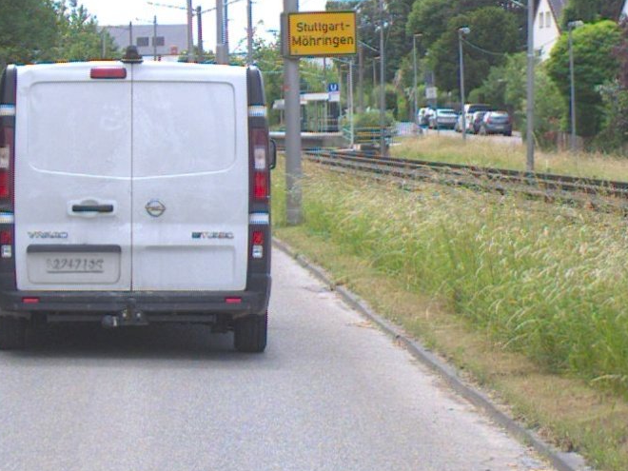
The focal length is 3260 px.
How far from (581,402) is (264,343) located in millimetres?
4366

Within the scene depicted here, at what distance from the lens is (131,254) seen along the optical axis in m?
20.5

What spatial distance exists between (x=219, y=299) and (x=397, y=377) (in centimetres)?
122

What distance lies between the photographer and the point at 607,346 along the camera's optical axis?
1834cm

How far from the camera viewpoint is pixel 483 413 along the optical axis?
18242 mm

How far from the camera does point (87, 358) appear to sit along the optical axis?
2139cm

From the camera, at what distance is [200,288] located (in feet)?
67.2

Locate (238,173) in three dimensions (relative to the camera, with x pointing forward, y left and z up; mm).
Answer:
(20523, 474, 386)

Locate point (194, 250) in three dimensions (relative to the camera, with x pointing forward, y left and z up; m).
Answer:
(20.49, 0.75, -0.10)

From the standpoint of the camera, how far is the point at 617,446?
14.5 m

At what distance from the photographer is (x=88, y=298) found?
2043cm

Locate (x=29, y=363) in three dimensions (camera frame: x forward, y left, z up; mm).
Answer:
(21050, 1845, -820)

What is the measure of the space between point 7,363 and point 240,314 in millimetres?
1665

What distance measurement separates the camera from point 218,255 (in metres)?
20.5

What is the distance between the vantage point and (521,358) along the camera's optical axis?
67.6 feet
